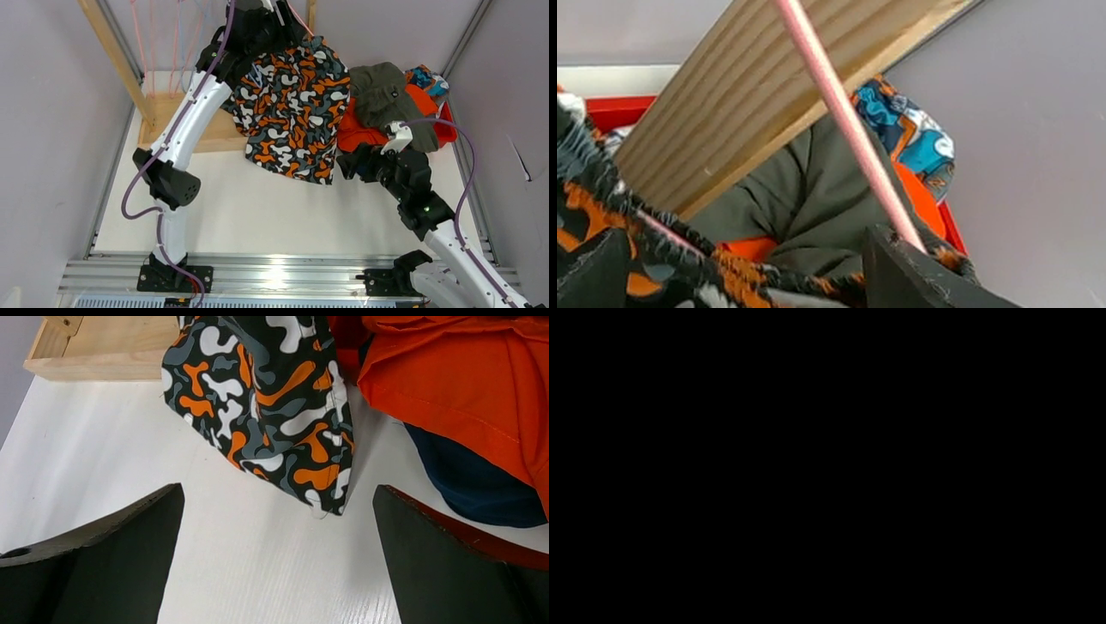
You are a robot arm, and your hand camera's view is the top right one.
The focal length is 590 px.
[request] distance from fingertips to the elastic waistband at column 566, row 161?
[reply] 5 centimetres
